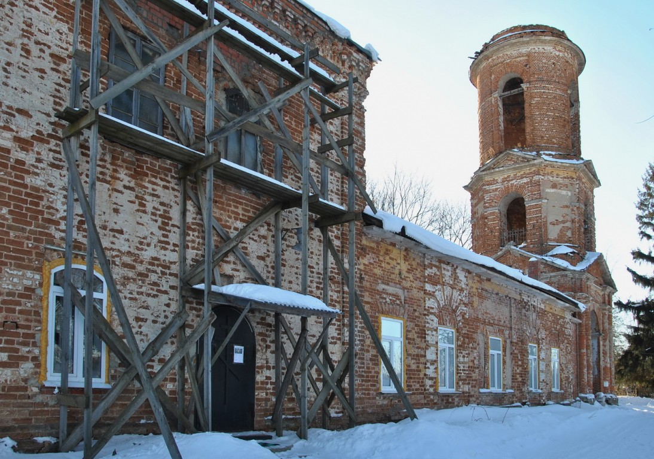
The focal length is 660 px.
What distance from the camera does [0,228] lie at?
680 cm

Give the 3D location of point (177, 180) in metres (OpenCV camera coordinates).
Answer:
(-1.99, -0.65, 8.78)

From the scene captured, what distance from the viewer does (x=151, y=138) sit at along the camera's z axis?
25.4 ft

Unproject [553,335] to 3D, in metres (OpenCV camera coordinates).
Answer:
(7.84, 3.66, 22.78)

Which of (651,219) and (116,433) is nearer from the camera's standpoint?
(116,433)

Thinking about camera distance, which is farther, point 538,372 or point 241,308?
point 538,372

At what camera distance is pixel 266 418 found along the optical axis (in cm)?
961

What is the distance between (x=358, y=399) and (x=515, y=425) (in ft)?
10.9

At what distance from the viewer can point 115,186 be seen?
7.98m

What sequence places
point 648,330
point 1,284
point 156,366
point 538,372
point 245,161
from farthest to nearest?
point 648,330 > point 538,372 > point 245,161 > point 156,366 > point 1,284

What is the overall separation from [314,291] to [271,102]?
3448 millimetres

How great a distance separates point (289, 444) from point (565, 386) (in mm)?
17606

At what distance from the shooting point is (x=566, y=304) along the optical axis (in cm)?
2353

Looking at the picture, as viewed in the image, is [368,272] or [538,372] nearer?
[368,272]

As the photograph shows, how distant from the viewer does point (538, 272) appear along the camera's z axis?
25.7m

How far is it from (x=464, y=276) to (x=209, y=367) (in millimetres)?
9792

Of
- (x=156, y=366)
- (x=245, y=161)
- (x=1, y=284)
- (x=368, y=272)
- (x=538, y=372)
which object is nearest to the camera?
(x=1, y=284)

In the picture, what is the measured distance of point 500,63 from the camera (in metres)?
27.8

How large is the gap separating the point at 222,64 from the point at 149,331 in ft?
12.0

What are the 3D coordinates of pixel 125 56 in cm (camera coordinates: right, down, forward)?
(-263, -226, 862)

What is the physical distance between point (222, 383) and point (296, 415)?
1657 mm

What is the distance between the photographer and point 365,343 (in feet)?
39.6

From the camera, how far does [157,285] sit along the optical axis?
8258 millimetres
